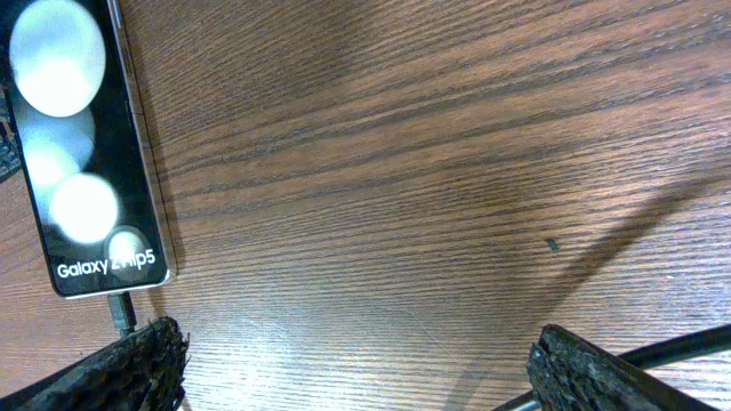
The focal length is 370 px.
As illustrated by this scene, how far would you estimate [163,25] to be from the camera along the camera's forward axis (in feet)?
0.553

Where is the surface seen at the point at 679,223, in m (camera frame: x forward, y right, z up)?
(0.096, 0.083, -0.005)

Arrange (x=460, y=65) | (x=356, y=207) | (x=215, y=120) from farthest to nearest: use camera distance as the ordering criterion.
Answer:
1. (x=215, y=120)
2. (x=356, y=207)
3. (x=460, y=65)

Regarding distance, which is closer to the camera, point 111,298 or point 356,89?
point 356,89

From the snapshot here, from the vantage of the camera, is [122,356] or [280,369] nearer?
[122,356]

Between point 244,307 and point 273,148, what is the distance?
7.4cm

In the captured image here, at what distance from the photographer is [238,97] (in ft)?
0.507

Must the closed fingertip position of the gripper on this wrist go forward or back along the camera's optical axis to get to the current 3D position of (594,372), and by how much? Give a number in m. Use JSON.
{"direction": "back", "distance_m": 0.023}

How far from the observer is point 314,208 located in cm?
14.5

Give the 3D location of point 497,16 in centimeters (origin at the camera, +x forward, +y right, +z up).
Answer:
(10.9, 4.0, 5.5)

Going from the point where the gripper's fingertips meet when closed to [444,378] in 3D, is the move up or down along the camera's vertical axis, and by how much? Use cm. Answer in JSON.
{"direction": "down", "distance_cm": 2.7}

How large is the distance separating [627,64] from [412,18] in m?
0.063

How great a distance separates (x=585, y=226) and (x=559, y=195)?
1.1 centimetres

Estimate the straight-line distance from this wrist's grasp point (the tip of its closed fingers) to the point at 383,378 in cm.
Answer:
5.7

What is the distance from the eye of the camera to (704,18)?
8.9cm

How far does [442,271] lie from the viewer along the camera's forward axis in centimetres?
12.5

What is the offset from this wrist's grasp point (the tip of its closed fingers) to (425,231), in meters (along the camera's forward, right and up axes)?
(0.032, 0.022, 0.026)

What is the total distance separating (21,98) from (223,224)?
139mm

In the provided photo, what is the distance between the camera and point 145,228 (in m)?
0.182

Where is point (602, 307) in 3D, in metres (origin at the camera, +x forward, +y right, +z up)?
(0.106, 0.069, -0.030)

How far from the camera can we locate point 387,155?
0.129 meters

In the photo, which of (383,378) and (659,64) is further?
(383,378)

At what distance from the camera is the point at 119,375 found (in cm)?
7.1

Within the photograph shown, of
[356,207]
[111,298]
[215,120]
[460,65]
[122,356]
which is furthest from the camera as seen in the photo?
[111,298]

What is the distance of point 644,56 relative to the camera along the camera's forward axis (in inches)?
3.73

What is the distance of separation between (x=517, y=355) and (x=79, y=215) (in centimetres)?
21.8

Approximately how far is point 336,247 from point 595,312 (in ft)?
0.285
